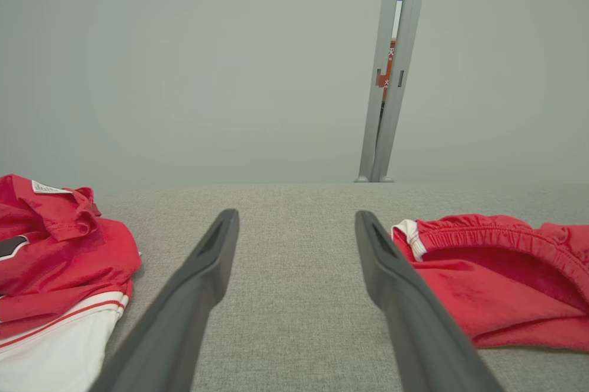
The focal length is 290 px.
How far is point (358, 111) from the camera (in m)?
0.670
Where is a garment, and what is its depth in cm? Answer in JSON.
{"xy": [539, 288], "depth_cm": 21.4}
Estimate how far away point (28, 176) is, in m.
0.743
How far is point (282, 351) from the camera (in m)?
0.207
